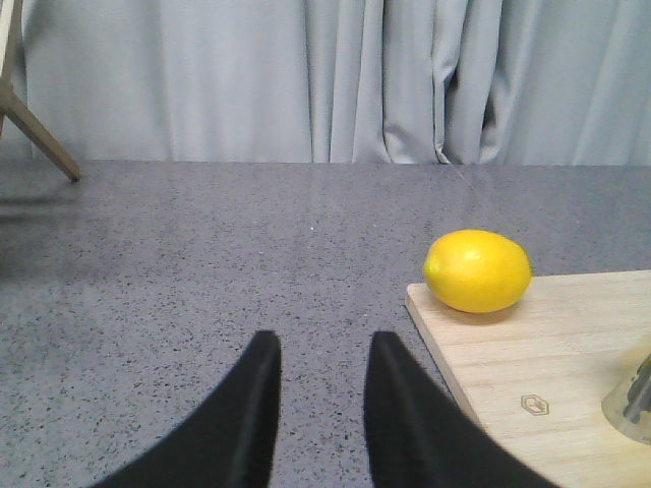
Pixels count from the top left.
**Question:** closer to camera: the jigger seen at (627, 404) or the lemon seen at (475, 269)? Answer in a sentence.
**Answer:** The jigger is in front.

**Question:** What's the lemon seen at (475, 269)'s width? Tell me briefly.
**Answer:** Something like 7.7 centimetres.

